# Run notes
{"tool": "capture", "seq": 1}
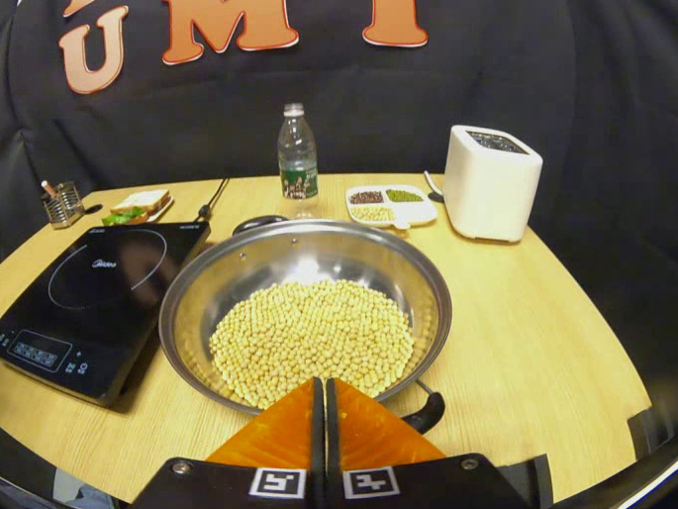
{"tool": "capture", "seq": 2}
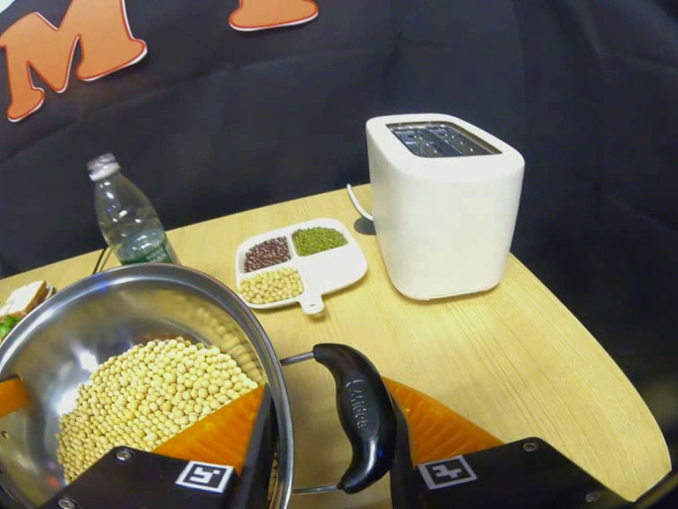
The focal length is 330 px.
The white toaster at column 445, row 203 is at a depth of 9.2 inches.
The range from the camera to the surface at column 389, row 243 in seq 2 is 12.3 inches.
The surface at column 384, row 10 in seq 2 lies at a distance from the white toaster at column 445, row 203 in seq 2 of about 20.2 inches.
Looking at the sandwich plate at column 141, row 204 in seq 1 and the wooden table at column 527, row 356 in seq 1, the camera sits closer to the wooden table.
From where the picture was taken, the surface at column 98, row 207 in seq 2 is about 9.0 inches away.
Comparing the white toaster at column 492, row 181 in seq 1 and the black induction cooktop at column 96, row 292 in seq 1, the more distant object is the white toaster.
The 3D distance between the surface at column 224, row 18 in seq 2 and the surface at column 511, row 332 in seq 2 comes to 26.2 inches.
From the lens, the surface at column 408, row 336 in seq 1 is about 11.3 inches away.
